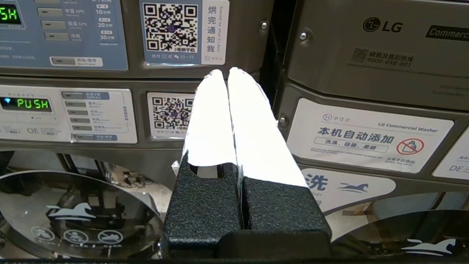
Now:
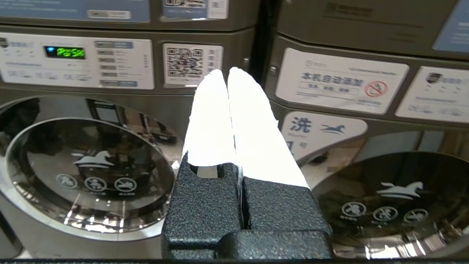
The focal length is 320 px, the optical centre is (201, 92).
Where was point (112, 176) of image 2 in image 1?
[95, 229]
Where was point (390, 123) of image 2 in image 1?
[426, 182]
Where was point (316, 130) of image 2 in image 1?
[334, 188]
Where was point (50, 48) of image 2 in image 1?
[6, 99]
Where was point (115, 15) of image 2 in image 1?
[84, 62]
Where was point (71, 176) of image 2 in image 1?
[48, 229]
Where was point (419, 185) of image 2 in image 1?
[452, 242]
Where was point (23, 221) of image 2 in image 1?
out of view
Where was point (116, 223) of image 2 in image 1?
out of view
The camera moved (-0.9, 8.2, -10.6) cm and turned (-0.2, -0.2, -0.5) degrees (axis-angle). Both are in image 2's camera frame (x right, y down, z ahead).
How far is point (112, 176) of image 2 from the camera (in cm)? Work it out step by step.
Same point in image 1: (95, 229)
Lens distortion: small
With the camera's turn undone = (95, 229) rotated by (0.2, 0.2, 0.5) degrees = (95, 227)
Parallax in y = 227 − 176 = 51 px
Pixels from centre = 227 − 92 = 135 px
Depth = (focal length × move down − pixels from centre × move ahead) ÷ parallax = (320 × 8.2 − 135 × (-10.6)) ÷ 51 = (2624 − (-1431)) ÷ 51 = 4055 ÷ 51 = 79.5 cm
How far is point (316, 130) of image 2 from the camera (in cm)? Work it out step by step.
Same point in image 1: (334, 188)
Lens distortion: small
With the camera's turn undone = (334, 188) rotated by (0.2, 0.2, 0.5) degrees = (334, 188)
Parallax in y = 188 − 130 = 58 px
Pixels from centre = 188 − 92 = 96 px
Depth = (focal length × move down − pixels from centre × move ahead) ÷ parallax = (320 × 8.2 − 96 × (-10.6)) ÷ 58 = (2624 − (-1017.6)) ÷ 58 = 3641.6 ÷ 58 = 62.8 cm
